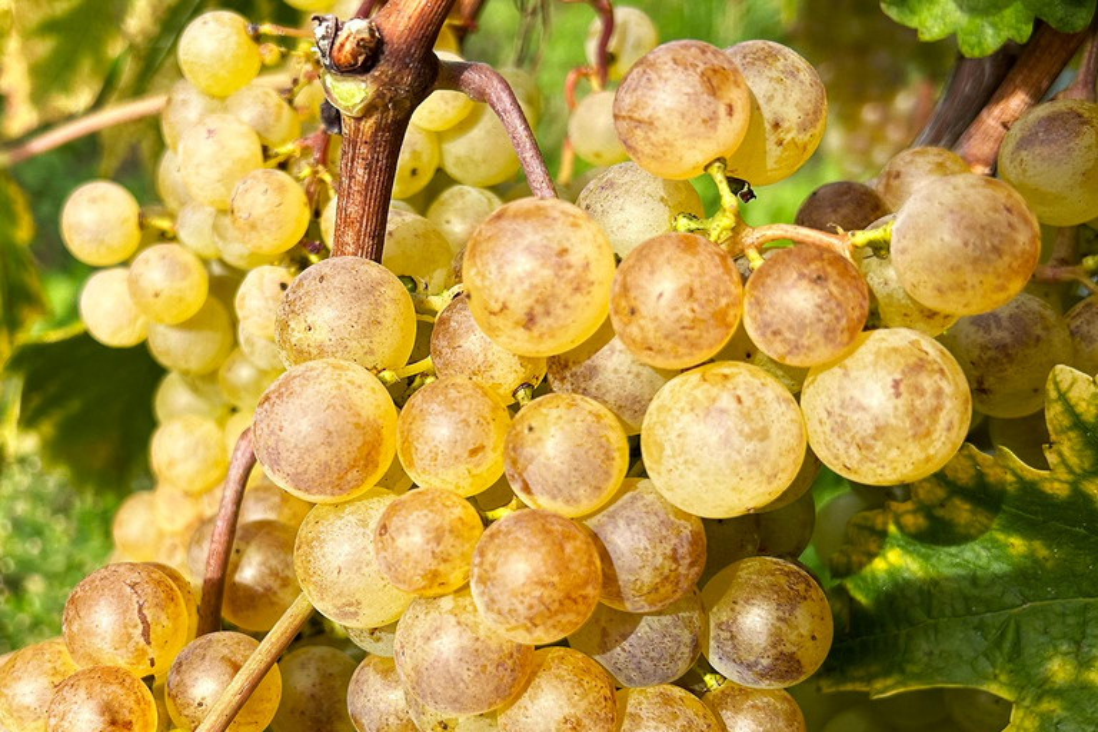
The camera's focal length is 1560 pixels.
From this vantage point, how far off is the grape stem near <225, 533>?
[1] 12.0 in [2] 19.6 in [3] 7.3 in
3
Would you mind estimating how wide the ripe grape near <888, 408> is, in inches?
0.6 in
Estimate the grape stem near <225, 533>'s real width, not how big it looks in the image. [inches]
0.1 in
What's the depth to the ripe grape near <888, 408>?
[1] 5.8 in [2] 3.6 in [3] 15.0 in [4] 9.3 in
1
